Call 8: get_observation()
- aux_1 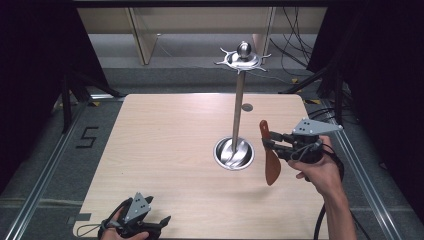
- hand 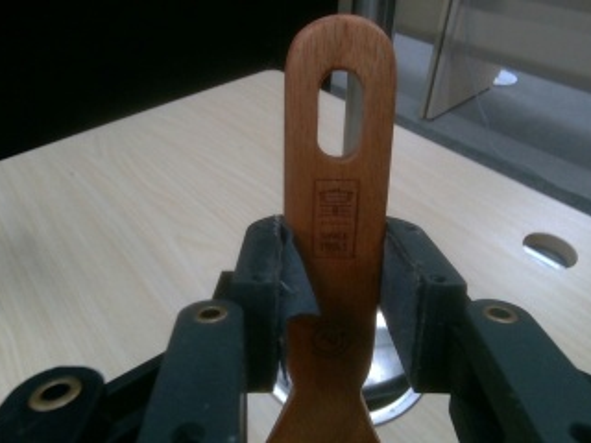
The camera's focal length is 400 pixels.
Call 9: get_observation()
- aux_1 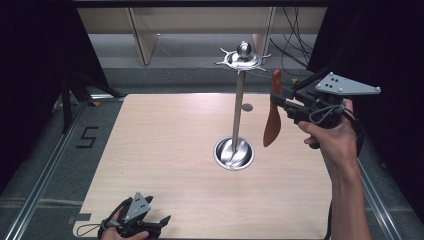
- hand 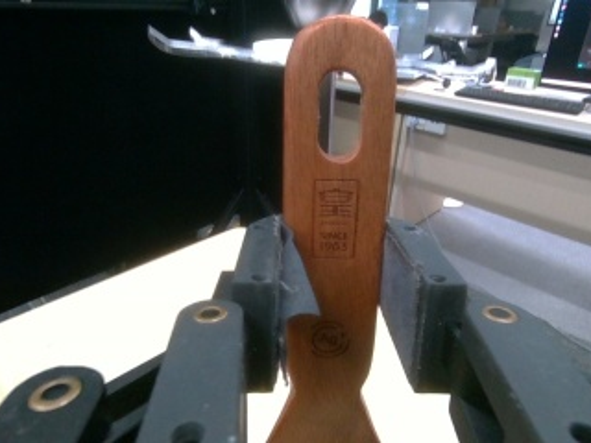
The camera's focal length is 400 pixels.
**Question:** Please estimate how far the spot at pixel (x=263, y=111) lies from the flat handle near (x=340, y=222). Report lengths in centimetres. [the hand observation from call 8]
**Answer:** 53.4

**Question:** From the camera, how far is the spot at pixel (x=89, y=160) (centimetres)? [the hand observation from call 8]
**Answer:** 50.9

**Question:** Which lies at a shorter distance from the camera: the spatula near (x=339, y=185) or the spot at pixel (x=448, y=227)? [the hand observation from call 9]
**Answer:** spatula near (x=339, y=185)

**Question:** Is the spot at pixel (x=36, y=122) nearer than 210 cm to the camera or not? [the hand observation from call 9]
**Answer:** Yes.

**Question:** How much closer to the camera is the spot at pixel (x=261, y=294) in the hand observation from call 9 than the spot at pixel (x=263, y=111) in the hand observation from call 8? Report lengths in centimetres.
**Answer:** 52.5

